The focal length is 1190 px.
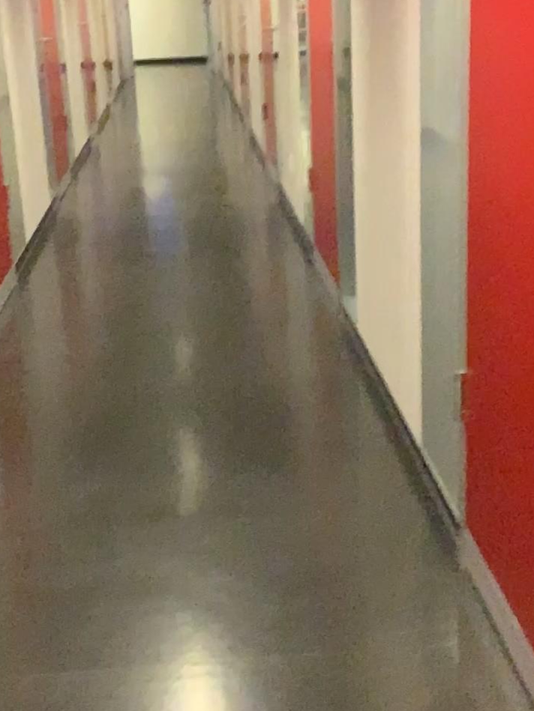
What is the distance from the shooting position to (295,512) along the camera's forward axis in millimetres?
3221

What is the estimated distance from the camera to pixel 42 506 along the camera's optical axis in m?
3.33

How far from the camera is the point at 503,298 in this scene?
2359mm

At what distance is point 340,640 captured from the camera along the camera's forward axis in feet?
8.52

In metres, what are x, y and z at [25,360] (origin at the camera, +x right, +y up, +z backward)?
(-0.95, -0.02, -4.68)

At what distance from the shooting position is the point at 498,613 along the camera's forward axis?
8.11 feet

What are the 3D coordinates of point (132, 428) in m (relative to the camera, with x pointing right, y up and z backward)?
(-0.44, -0.24, -3.89)

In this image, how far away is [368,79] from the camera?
4046 millimetres

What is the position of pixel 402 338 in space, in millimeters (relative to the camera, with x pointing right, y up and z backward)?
(426, 55, -3763)

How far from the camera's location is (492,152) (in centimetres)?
235

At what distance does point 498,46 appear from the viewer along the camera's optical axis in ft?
7.33

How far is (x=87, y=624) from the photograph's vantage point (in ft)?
8.84
